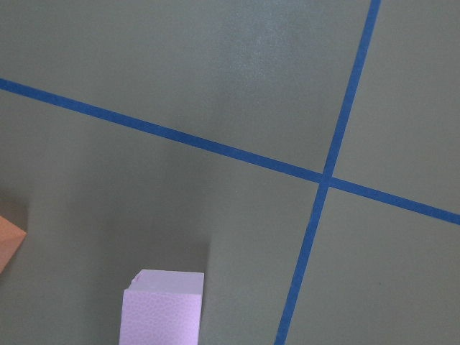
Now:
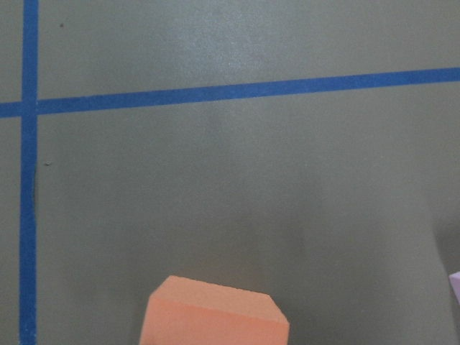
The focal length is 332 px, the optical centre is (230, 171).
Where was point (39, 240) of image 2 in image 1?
out of view
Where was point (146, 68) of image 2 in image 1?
[11, 64]
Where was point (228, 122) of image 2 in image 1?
[49, 121]
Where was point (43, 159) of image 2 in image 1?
out of view
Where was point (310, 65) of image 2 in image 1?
[119, 104]
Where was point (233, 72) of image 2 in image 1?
[66, 89]
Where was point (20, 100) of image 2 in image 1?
out of view
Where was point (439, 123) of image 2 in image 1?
[186, 175]
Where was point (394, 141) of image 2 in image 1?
[150, 175]
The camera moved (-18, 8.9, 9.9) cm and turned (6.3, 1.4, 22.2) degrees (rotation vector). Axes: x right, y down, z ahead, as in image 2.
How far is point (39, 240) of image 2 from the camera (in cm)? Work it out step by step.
Match in image 1: out of view, so can't triangulate
Depth ≈ 20.1 cm
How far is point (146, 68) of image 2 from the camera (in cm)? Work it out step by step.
Match in image 1: (11, 64)
Lens distortion: small
With the camera's turn undone = (11, 64) rotated by (-6.3, -1.4, -22.2) degrees = (-15, 192)
Parallax in x = -15 - 146 = -161 px
Pixels from centre = -15 - 230 = -245 px
Depth = (focal length × move right - pixels from centre × move ahead) / parallax = (332 × (-18) - (-245) × 9.9) / (-161) = (-5976 - (-2425.5)) / (-161) = -3550.5 / (-161) = 22.1 cm
